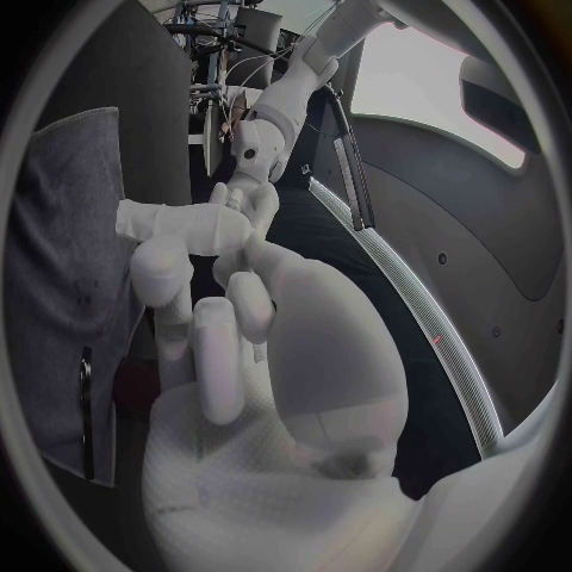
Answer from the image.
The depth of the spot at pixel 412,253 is 4.1 feet.
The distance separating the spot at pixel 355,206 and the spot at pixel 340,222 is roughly 5.4 feet.
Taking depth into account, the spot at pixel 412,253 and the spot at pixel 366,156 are 3.5 feet apart.
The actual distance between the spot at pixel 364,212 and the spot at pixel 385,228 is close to 3.9 feet.
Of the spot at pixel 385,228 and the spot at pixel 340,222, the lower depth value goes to the spot at pixel 385,228.
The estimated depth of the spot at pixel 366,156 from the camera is 5.1 feet.
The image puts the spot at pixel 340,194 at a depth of 7.1 feet.
